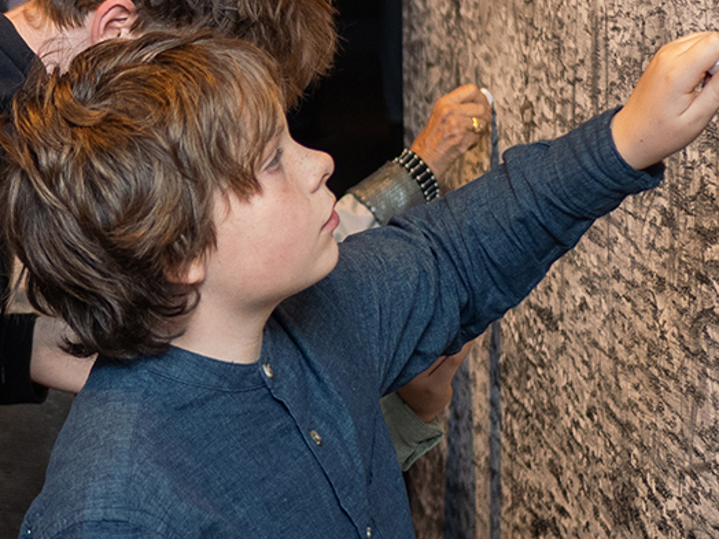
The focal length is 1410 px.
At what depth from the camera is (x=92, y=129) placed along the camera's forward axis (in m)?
1.10

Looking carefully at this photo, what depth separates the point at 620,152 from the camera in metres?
1.13

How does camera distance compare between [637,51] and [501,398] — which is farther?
[501,398]

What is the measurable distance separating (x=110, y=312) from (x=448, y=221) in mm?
355

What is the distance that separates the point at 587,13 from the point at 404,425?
0.58 metres

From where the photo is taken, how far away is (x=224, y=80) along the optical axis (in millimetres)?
1107

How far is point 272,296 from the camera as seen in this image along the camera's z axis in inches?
43.9

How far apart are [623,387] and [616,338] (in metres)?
0.05

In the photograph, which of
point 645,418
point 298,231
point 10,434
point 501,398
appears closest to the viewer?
point 298,231

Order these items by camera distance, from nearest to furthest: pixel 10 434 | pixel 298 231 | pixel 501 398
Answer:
pixel 298 231
pixel 501 398
pixel 10 434

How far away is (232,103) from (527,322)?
74cm

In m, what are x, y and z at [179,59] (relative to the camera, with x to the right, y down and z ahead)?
(-0.14, -0.17, 1.13)

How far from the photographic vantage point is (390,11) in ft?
23.7

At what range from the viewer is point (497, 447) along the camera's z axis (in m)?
1.91

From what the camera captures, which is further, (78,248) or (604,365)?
(604,365)

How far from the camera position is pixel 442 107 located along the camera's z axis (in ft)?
6.10

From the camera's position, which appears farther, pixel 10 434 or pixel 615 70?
pixel 10 434

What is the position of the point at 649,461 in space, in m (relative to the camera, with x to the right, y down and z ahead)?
(0.27, 0.18, 1.30)

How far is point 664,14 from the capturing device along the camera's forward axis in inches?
48.1

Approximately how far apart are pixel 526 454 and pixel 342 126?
590 centimetres

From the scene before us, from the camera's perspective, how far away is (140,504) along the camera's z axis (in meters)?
1.02

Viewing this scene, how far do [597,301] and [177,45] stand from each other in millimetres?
548

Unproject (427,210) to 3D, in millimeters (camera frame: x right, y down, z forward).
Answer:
(64, -56, 1341)
